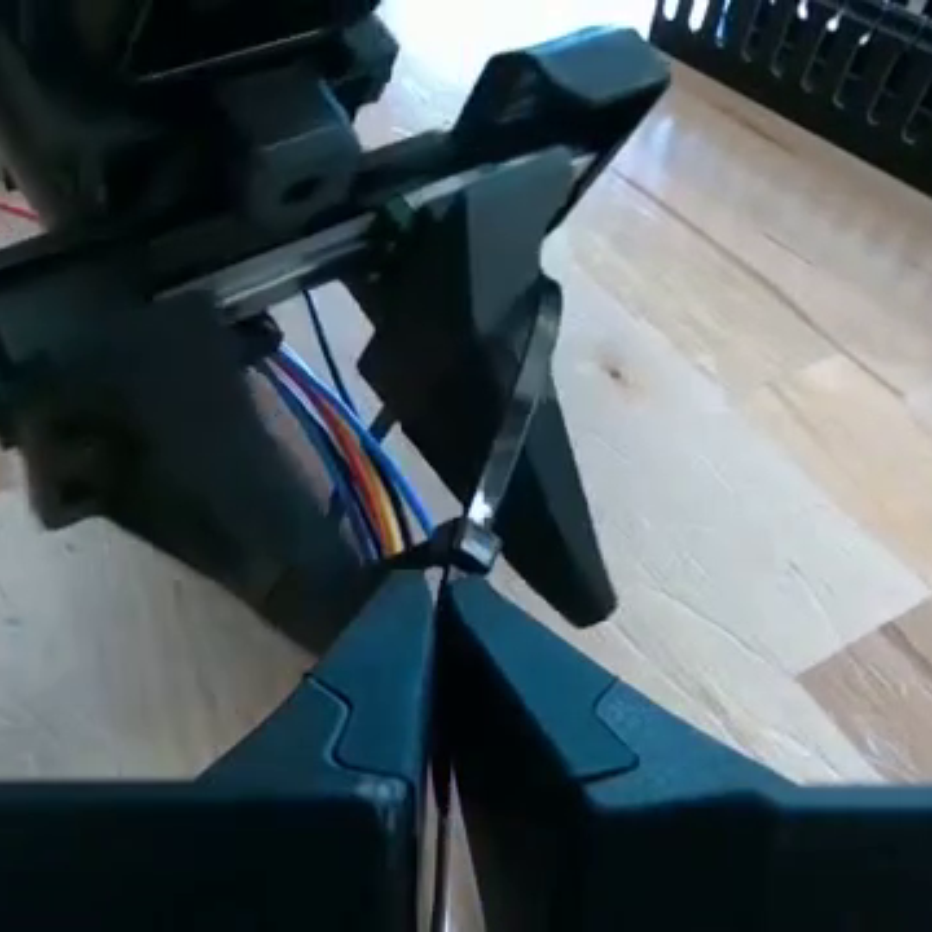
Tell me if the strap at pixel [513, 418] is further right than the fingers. Yes.
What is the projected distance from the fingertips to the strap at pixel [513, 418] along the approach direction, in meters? Roughly 0.031 m.
